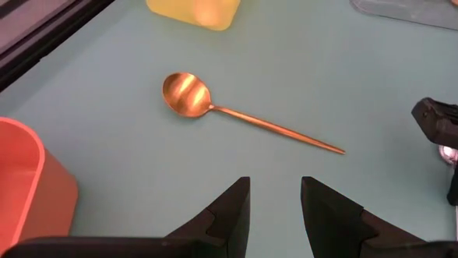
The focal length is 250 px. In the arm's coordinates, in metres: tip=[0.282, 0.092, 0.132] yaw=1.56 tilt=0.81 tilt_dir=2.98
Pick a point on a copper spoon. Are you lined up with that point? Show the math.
Copper spoon: at (187, 93)
Going straight down, the gripper lands at: (240, 229)
Gap right in the picture ≈ -0.059 m
Gap up in the picture ≈ 0.127 m
Picture right, in the arm's axes = (cos(yaw), sin(yaw)) = (cos(1.56), sin(1.56)) = (0.011, 1.000)
Picture up, in the arm's axes = (-sin(yaw), cos(yaw)) = (-1.000, 0.011)
Move = gap right · picture right + gap up · picture up = -0.059 · (0.011, 1.000) + 0.127 · (-1.000, 0.011) = (-0.128, -0.058) m
New position = tip + move = (0.282, 0.092) + (-0.128, -0.058) = (0.154, 0.034) m
Distance to move = √((-0.128)² + (-0.058)²) = 0.141 m
Lined up (within 0.02 m)? 0.141 ≥ 0.02, so no
